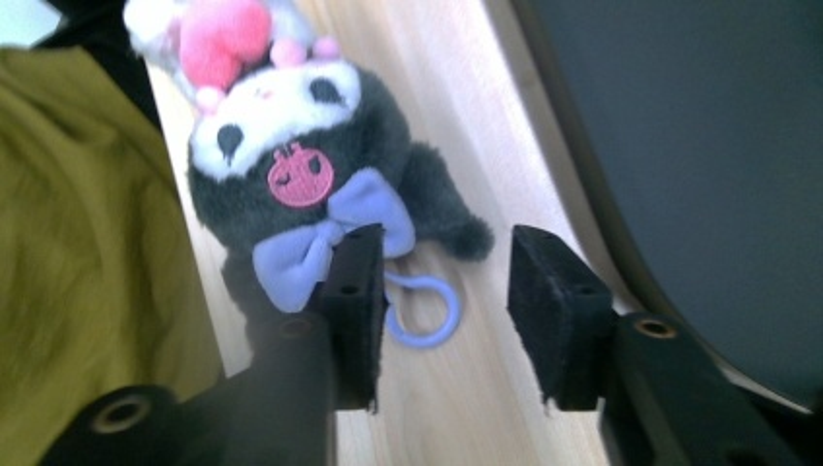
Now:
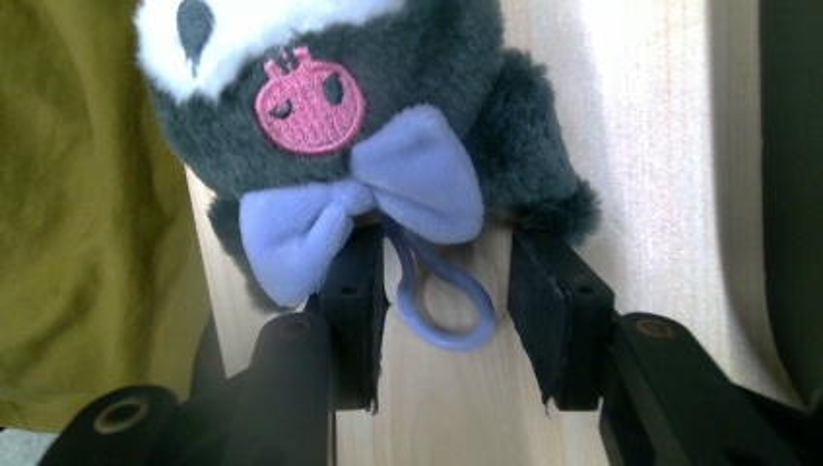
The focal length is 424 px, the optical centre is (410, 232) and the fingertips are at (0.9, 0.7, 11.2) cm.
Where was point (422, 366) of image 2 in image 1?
[404, 371]
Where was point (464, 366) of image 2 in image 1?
[438, 365]
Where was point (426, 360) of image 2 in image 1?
[406, 365]
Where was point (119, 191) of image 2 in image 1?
[125, 303]
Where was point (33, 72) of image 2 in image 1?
[49, 223]
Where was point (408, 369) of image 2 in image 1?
[390, 371]
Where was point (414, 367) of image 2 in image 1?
[395, 369]
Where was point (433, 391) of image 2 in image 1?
[418, 392]
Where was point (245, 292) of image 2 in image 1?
[244, 331]
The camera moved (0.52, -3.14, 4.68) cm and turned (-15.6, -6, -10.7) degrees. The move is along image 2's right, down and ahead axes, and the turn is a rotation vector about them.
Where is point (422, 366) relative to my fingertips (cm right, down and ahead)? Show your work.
Match in image 1: (404, 371)
Lens distortion: small
Without the rotation = (404, 371) rotated by (15.6, 6, 10.7) degrees = (434, 252)
Parallax in y = 252 − 366 = -114 px
Pixels from centre = 252 − 232 = 20 px
Depth = (focal length × move down − pixels from centre × move ahead) / parallax = (424 × (-3.14) − 20 × 4.68) / (-114) = (-1331.36 − 93.6) / (-114) = -1424.96 / (-114) = 12.5 cm
Right of the camera = (x − centre x) × depth / focal length = (422 − 410) × 12.5 / 424 = 0.4 cm
Down from the camera = (y − centre y) × depth / focal length = (366 − 232) × 12.5 / 424 = 4.0 cm
Offset = (right, down, depth) − fingertips = (0.4, 4.0, 12.5) − (0.9, 0.7, 11.2) = (-0.5, 3.3, 1.3) cm
If I closed now, would that point be between the fingertips? no
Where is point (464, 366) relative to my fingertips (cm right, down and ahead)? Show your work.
Match in image 1: (438, 365)
Lens distortion: small
Without the rotation = (438, 365) rotated by (15.6, 6, 10.7) degrees = (467, 253)
Parallax in y = 253 − 366 = -113 px
Pixels from centre = 253 − 232 = 21 px
Depth = (focal length × move down − pixels from centre × move ahead) / parallax = (424 × (-3.14) − 21 × 4.68) / (-113) = (-1331.36 − 98.28) / (-113) = -1429.64 / (-113) = 12.7 cm
Right of the camera = (x − centre x) × depth / focal length = (464 − 410) × 12.7 / 424 = 1.6 cm
Down from the camera = (y − centre y) × depth / focal length = (366 − 232) × 12.7 / 424 = 4.0 cm
Offset = (right, down, depth) − fingertips = (1.6, 4.0, 12.7) − (0.9, 0.7, 11.2) = (0.7, 3.3, 1.5) cm
If I closed now, would that point be between the fingertips? no
